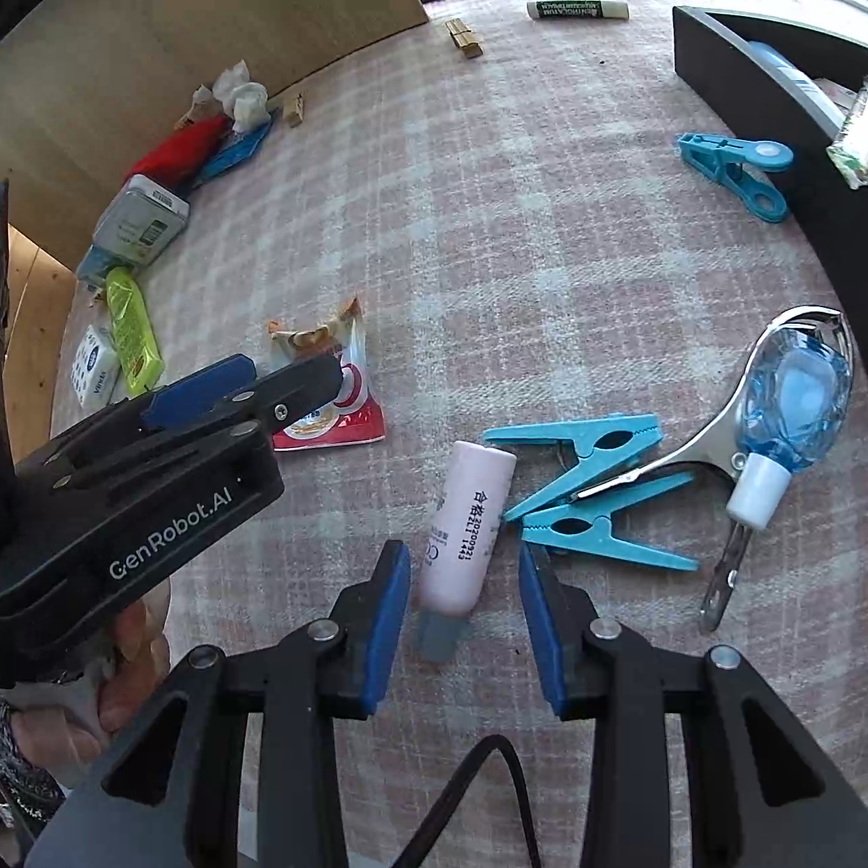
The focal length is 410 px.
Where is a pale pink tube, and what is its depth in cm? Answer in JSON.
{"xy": [463, 531], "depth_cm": 11.7}
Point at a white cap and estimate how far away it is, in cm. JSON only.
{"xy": [764, 480], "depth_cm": 8.2}
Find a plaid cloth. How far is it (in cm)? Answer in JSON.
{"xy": [512, 212], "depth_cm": 14.6}
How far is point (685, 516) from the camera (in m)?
0.114
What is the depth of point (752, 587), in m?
0.103
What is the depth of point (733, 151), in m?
0.098
